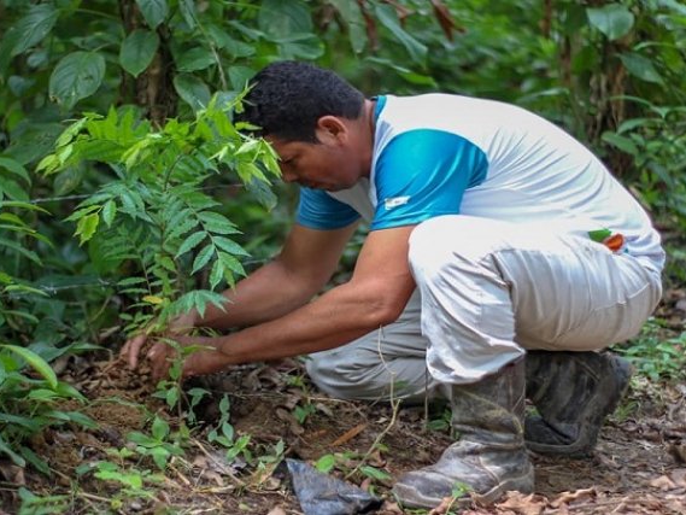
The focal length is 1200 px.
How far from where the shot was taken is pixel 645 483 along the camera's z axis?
10.8 feet

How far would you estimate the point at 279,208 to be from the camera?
261 inches

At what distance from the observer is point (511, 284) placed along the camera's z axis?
3021 mm

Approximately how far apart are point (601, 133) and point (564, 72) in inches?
13.5

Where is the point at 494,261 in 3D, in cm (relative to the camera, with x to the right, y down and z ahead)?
(38, 1, 297)

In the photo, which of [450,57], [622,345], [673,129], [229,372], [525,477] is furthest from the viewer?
[450,57]

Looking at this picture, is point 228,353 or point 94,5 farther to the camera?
point 94,5

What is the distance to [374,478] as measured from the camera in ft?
10.2

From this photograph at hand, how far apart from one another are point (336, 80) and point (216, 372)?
0.87m

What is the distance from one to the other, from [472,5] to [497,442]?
428cm

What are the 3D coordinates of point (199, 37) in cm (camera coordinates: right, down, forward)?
(-45, -69, 379)

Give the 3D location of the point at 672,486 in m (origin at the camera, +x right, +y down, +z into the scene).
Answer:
(0.88, 0.61, 3.20)

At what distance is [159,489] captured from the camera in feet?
9.51

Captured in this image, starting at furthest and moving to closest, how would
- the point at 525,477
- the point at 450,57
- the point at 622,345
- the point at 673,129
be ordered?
the point at 450,57, the point at 673,129, the point at 622,345, the point at 525,477

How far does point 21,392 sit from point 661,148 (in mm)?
2990

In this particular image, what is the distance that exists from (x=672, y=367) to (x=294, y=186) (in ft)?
9.87

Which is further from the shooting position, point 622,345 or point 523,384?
point 622,345

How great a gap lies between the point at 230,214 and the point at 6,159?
2776 mm

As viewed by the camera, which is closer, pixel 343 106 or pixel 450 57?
pixel 343 106

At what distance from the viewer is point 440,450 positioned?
3.43 metres

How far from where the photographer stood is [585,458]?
11.4 ft

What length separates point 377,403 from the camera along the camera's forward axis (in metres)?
3.72

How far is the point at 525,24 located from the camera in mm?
7365
